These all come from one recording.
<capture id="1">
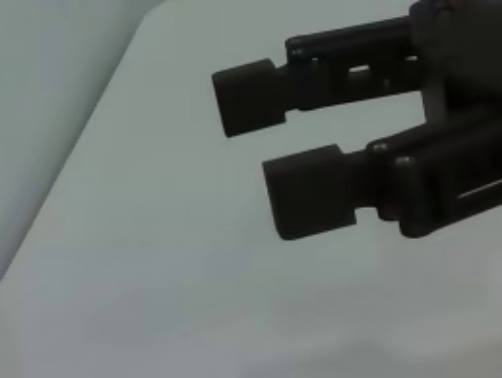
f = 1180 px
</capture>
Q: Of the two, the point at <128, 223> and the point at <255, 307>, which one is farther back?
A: The point at <128, 223>
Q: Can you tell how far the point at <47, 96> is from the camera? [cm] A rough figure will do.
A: 61 centimeters
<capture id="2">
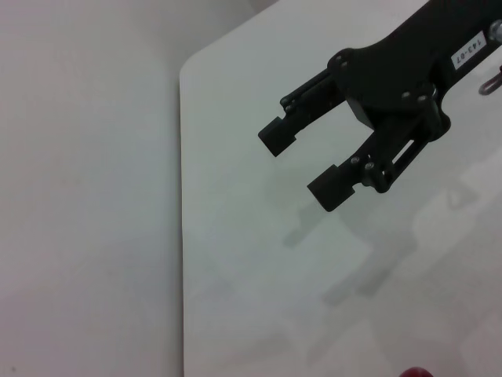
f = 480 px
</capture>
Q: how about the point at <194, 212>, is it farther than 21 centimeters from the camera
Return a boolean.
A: True
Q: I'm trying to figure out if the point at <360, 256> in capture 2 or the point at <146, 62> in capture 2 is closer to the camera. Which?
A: The point at <360, 256> in capture 2
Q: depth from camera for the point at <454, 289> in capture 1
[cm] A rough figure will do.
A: 44 centimeters
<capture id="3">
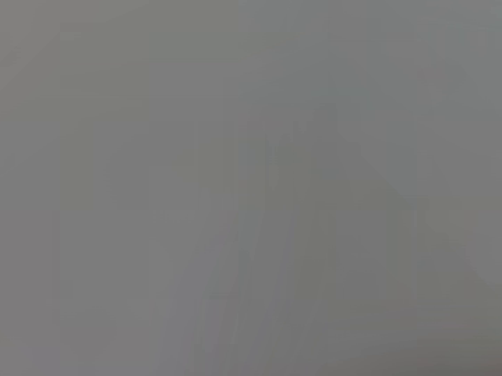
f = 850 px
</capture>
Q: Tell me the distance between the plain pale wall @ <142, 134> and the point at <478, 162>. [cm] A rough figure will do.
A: 19 centimeters
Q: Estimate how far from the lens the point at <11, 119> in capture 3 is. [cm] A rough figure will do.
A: 44 centimeters
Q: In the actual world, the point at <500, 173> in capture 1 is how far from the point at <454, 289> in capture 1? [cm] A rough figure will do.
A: 17 centimeters
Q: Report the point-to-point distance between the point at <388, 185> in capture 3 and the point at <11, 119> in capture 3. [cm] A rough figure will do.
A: 20 centimeters
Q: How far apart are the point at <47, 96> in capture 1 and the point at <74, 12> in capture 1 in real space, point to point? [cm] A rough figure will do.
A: 6 centimeters
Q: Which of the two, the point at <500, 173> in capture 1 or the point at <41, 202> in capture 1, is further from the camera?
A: The point at <41, 202> in capture 1
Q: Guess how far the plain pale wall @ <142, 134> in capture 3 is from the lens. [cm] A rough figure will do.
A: 45 centimeters
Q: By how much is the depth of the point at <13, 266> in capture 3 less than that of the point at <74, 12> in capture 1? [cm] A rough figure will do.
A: 22 centimeters
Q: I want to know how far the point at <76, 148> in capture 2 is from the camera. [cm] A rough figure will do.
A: 44 centimeters
